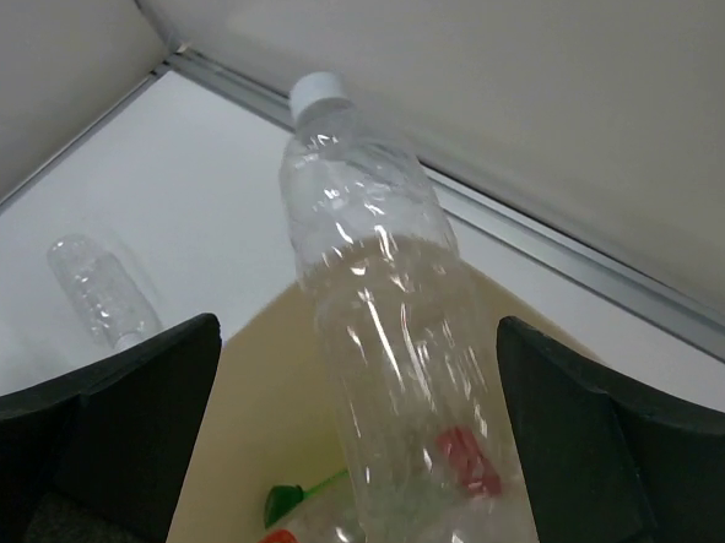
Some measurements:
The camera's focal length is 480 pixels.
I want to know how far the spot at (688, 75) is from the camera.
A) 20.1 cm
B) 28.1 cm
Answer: B) 28.1 cm
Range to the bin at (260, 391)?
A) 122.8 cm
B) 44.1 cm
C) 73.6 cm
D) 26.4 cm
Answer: D) 26.4 cm
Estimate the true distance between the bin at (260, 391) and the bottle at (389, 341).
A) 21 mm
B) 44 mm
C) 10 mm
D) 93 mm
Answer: D) 93 mm
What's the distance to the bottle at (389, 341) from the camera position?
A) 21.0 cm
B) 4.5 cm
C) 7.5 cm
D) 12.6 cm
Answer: A) 21.0 cm
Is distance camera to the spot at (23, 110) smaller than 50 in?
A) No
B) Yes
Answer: B) Yes
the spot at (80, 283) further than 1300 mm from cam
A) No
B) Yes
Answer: A) No
